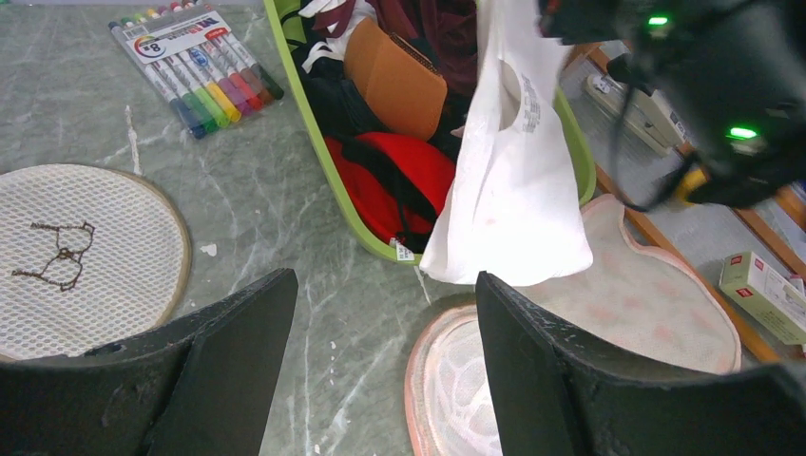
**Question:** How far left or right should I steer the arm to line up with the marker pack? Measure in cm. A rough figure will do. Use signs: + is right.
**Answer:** -20

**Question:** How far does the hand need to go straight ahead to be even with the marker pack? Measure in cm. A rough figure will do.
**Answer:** 29

